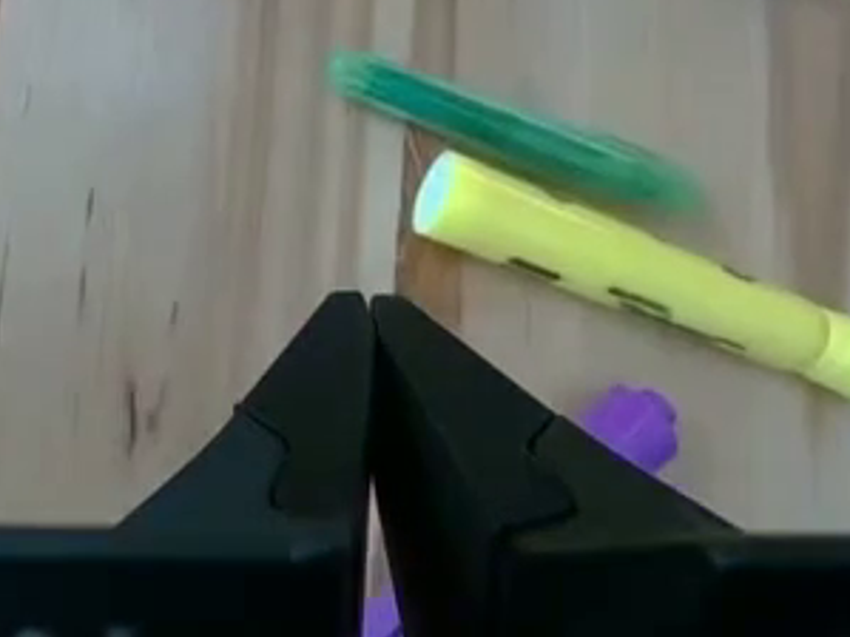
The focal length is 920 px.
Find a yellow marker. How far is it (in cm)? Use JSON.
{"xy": [481, 209], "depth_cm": 18.3}
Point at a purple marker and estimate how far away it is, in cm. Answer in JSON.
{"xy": [626, 419], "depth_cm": 18.4}
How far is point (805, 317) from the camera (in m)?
0.195
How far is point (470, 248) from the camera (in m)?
0.187
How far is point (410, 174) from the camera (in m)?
0.199
